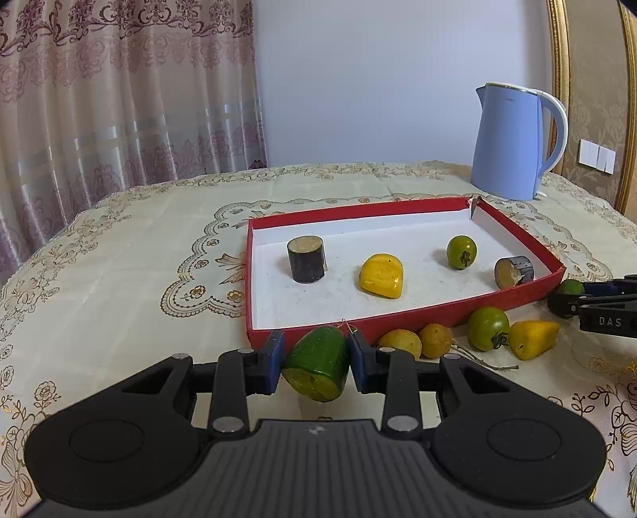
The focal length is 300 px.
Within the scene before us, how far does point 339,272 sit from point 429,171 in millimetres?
451

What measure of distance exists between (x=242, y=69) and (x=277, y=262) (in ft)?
4.003

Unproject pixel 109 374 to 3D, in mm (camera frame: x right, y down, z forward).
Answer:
(-169, 89, 188)

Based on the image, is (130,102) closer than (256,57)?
Yes

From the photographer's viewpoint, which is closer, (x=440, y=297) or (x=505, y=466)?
(x=505, y=466)

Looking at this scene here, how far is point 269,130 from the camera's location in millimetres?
1295

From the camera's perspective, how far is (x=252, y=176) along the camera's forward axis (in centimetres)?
61.6

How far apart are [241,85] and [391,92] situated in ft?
2.174

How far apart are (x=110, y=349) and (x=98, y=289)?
0.118m

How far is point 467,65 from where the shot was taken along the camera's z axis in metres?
0.849

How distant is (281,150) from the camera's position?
4.381 feet

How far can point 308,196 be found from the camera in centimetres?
49.9

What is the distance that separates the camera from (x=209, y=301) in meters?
0.270

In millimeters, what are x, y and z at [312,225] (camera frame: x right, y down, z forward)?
(-5, -48, 356)

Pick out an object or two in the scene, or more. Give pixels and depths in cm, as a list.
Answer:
- red tray (402, 319): 20.1 cm

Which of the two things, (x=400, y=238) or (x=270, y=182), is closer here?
(x=400, y=238)

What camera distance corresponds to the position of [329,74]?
1084 millimetres

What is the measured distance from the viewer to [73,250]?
1.248ft
